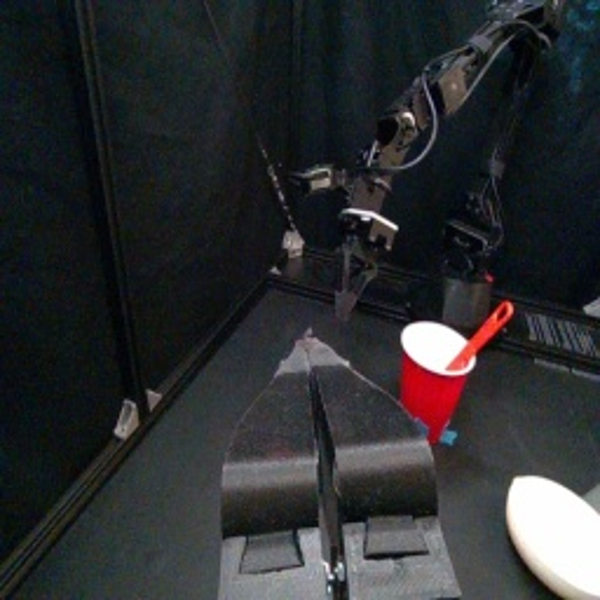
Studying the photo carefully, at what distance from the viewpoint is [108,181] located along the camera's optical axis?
1.348 ft

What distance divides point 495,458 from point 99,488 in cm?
51.6

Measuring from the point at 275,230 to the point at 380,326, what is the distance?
0.327m

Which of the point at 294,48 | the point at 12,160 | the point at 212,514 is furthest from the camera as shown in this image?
the point at 294,48

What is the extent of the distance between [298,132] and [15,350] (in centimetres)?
73.4

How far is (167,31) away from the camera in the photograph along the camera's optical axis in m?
0.484

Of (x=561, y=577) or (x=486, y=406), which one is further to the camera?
(x=486, y=406)

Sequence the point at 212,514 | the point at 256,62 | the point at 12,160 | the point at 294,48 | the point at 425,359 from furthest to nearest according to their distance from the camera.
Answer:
1. the point at 294,48
2. the point at 256,62
3. the point at 425,359
4. the point at 212,514
5. the point at 12,160

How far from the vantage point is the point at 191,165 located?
0.565 meters

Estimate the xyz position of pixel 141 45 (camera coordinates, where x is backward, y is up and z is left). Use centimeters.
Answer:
(-44.6, 23.7, 19.6)

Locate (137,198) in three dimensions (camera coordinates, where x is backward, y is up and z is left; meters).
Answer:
(-0.470, 0.101, 0.211)

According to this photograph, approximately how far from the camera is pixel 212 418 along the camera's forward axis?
53.6cm

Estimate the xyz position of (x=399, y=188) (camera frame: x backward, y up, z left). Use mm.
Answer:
(-900, 210, -241)

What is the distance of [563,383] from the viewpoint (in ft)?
2.060

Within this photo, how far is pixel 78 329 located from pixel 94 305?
0.028 m

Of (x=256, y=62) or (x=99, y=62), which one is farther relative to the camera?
(x=256, y=62)

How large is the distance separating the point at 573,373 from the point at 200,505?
0.648 m

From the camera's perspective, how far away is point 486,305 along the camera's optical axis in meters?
0.719

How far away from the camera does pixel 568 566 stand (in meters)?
0.379

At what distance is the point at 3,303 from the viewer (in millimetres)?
331

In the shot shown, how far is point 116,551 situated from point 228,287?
1.316 ft

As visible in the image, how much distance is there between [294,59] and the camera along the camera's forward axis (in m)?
0.870

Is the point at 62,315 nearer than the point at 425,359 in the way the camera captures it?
Yes
